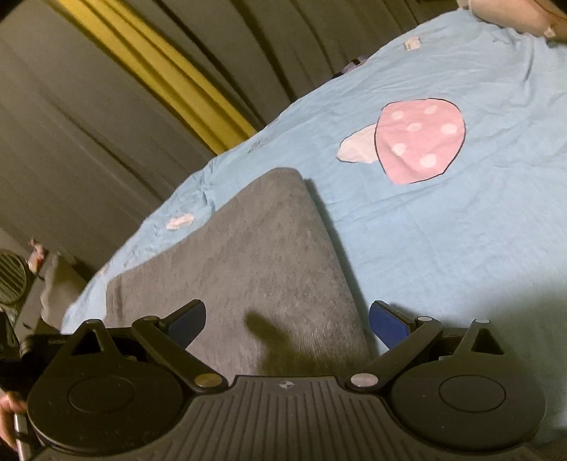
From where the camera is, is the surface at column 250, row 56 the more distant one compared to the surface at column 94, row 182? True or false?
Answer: False
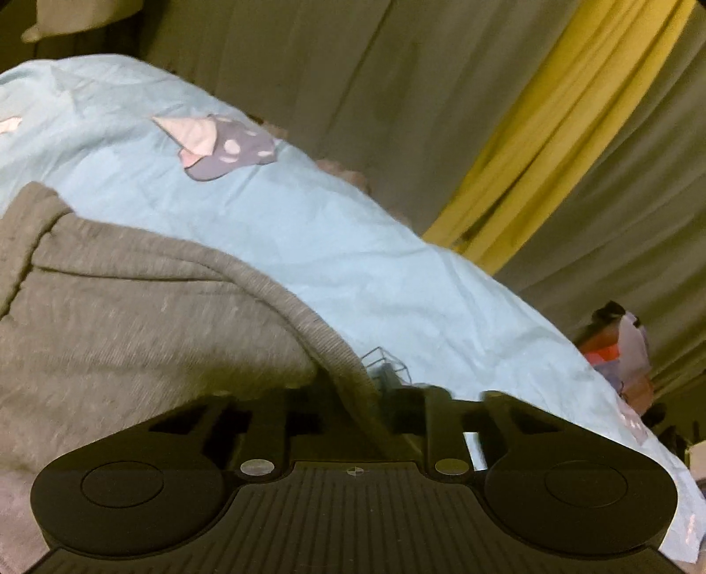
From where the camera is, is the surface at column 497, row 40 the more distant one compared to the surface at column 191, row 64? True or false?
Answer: False
